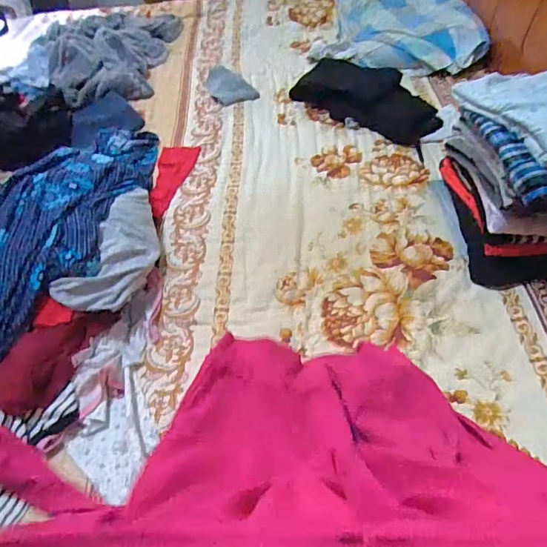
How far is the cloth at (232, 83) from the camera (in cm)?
116.2
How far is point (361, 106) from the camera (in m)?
1.092
